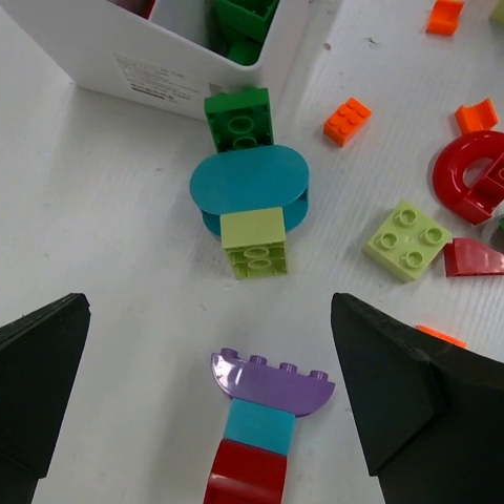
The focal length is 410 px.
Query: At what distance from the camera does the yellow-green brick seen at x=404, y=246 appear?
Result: ~0.215 metres
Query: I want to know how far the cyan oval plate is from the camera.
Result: ~0.215 metres
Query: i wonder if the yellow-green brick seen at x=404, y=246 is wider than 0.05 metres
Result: no
